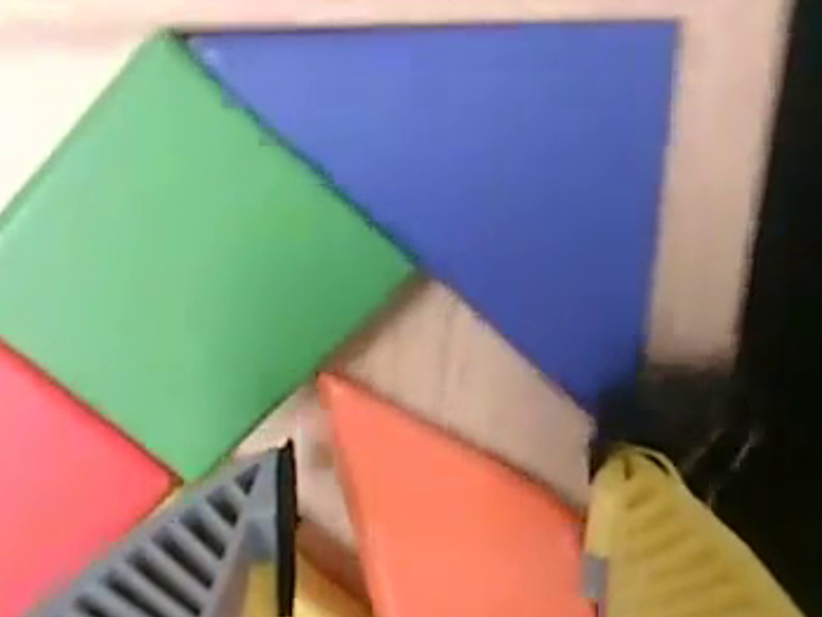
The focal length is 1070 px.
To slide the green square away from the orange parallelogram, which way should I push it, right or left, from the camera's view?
left

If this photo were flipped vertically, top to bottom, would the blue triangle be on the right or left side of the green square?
right

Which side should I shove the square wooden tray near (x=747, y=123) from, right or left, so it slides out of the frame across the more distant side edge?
right

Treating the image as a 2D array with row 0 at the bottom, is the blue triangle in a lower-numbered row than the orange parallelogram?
no

